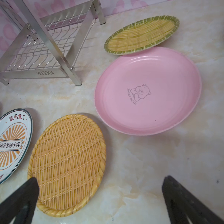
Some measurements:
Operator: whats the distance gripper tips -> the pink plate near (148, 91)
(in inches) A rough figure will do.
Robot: Close to 9 inches.
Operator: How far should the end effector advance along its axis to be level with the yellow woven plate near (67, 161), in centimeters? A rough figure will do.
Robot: Looks like 13 centimeters.
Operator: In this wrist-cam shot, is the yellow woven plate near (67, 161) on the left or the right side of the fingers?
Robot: For the yellow woven plate near (67, 161), it's left.
